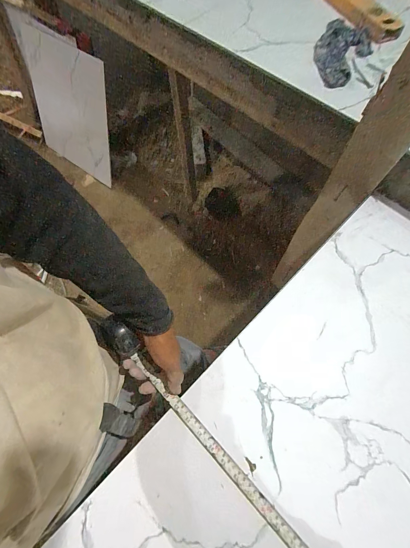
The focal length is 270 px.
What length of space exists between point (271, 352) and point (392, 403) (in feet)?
0.644

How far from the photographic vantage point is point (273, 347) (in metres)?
0.454

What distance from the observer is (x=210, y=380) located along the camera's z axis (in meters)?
0.429

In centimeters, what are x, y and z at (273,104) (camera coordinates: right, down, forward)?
(16.9, -41.6, 65.4)

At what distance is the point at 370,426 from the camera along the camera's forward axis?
0.403 metres

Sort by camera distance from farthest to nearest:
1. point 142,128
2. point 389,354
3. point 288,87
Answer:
point 142,128 → point 288,87 → point 389,354

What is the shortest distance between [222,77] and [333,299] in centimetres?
63.0

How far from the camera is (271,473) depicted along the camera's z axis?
0.382m

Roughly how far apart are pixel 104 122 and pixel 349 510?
1.819m

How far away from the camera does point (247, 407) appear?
0.412 m

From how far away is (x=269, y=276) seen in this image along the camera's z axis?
1.244 metres

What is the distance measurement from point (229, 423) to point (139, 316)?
21.1 cm

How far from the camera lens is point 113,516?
1.203 feet

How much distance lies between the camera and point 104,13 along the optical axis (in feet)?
3.074

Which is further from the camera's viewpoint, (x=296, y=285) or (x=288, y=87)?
(x=288, y=87)

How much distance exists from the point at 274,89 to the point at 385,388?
0.649 m

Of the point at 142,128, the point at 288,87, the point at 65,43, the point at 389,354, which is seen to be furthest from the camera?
the point at 142,128

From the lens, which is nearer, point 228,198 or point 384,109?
point 384,109

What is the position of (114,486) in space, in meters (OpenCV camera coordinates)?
(-0.129, 0.303, 0.379)

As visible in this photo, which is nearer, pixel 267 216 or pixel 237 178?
pixel 267 216

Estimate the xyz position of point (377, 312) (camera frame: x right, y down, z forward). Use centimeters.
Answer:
(30.7, 6.8, 47.1)

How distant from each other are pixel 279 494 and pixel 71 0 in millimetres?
1615

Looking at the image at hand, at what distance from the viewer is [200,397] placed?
420mm
